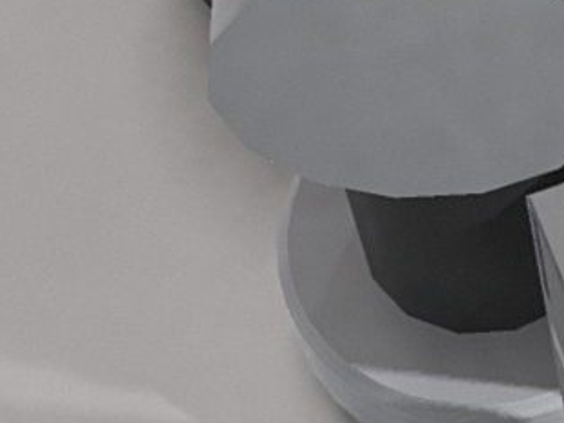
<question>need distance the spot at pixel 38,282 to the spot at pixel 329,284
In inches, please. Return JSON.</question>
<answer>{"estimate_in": 4.4}</answer>
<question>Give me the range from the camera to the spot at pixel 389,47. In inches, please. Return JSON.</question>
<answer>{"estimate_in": 20.9}</answer>
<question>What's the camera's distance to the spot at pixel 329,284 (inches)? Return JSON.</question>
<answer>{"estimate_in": 27.6}</answer>
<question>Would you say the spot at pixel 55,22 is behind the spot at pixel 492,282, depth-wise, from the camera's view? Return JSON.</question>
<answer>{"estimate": true}</answer>
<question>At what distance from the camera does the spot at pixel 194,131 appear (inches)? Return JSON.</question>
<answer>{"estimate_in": 30.8}</answer>
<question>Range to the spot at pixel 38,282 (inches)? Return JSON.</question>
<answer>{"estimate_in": 30.0}</answer>
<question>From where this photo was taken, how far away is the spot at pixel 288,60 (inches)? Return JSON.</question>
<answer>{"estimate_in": 21.2}</answer>
